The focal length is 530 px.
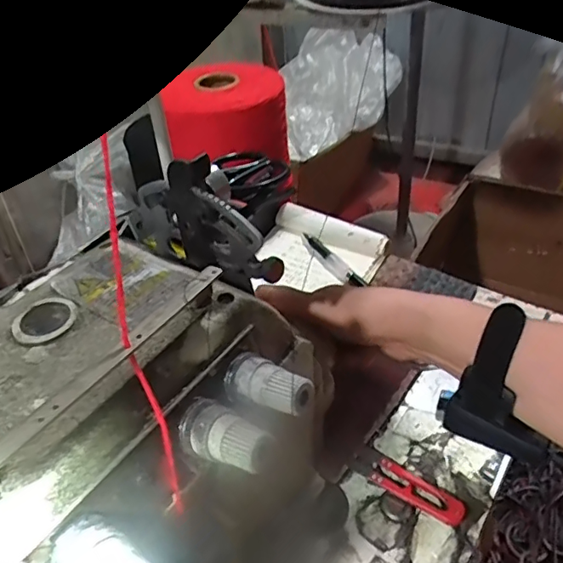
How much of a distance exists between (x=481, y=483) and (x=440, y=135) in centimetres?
183.3

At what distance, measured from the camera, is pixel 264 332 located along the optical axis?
0.284 metres

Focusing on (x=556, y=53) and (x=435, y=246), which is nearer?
(x=435, y=246)

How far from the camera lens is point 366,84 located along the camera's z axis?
1.745m

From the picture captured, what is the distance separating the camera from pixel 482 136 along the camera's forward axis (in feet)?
6.542

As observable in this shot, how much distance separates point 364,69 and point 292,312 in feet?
5.037

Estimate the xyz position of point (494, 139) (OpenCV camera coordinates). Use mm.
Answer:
(786, -525, 1973)

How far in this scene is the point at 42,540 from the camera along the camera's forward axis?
0.197 m

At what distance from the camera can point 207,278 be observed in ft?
0.828

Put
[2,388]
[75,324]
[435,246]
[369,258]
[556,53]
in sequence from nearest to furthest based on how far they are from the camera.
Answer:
1. [2,388]
2. [75,324]
3. [369,258]
4. [435,246]
5. [556,53]

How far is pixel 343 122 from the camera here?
177.7 centimetres

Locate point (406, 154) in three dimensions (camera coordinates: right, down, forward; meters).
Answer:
(0.397, -0.402, 1.692)

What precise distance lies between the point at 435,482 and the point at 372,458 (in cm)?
4.9

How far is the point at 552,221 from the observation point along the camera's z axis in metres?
0.959

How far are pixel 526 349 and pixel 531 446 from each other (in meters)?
0.082

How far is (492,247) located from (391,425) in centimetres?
78.3

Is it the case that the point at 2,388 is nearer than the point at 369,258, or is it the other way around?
the point at 2,388

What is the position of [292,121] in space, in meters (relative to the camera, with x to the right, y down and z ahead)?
(0.036, -0.548, 1.829)

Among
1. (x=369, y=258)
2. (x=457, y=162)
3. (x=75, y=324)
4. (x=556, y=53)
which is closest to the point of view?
(x=75, y=324)

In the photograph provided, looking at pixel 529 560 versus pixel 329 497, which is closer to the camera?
pixel 329 497

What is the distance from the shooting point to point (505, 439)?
37.4cm

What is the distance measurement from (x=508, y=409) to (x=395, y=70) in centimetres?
165.2

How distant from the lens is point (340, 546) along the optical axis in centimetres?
37.8
